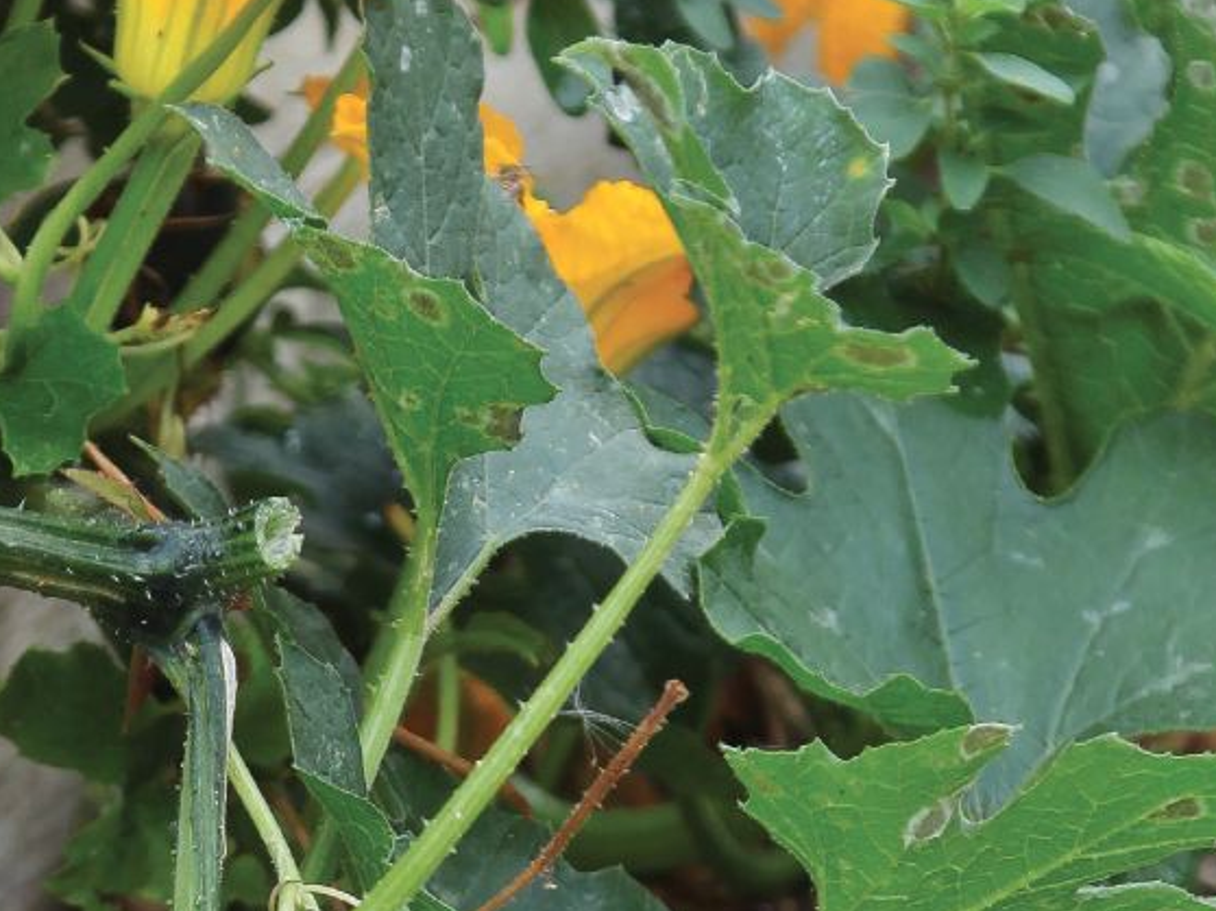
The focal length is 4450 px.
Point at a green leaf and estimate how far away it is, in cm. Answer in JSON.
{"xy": [765, 223], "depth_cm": 83.5}
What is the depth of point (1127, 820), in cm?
78.6
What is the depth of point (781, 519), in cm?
94.4
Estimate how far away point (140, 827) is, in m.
1.02
